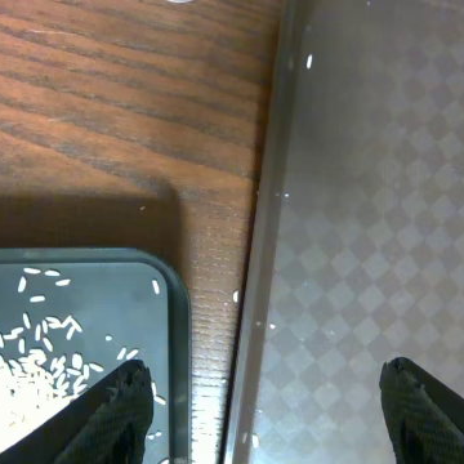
With respect to the gripper tips, the lateral displacement of the black tray seen at [110, 298] is 73 millimeters to the left.
Along where the gripper points, the separation between its tips and the black tray seen at [110, 298] is 93 millimeters.
